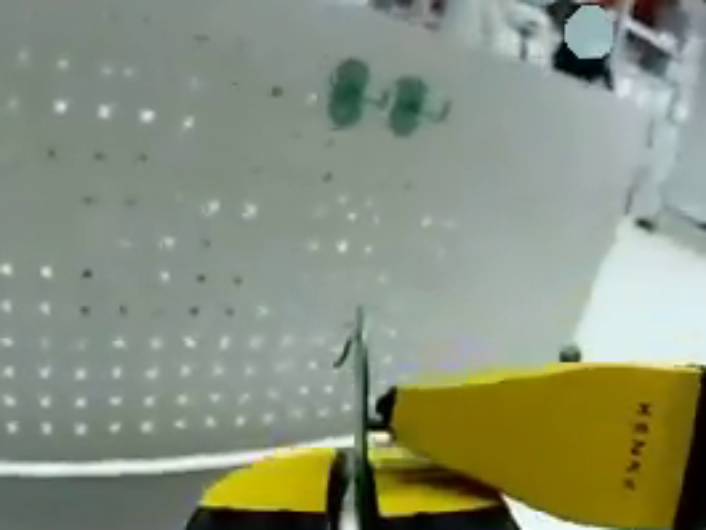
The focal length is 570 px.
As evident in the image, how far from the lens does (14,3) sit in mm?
234

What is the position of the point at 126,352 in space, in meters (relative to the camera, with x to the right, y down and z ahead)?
(-0.153, 0.064, 0.364)

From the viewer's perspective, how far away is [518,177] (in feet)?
1.577

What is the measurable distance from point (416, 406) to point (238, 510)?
0.034 m

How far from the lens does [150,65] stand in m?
0.288

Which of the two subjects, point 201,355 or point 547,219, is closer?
point 201,355

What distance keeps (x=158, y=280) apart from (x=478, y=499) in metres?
0.303

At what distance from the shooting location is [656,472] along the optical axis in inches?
2.91

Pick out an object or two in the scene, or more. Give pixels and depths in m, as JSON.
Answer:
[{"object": "white pegboard mounting plate", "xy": [147, 225], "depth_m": 0.331}]

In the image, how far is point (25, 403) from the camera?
13.44 inches

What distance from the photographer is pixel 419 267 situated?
0.465 meters

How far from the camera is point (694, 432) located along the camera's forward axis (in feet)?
0.240

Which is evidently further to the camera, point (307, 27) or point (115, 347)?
point (115, 347)

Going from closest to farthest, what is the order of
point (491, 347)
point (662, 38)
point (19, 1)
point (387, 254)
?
1. point (19, 1)
2. point (387, 254)
3. point (491, 347)
4. point (662, 38)

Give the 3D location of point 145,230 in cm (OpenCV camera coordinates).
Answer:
(-12.8, -1.9, 33.2)

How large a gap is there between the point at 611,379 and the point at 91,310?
331 mm

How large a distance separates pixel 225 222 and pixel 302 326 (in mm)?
112

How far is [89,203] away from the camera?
30.7cm
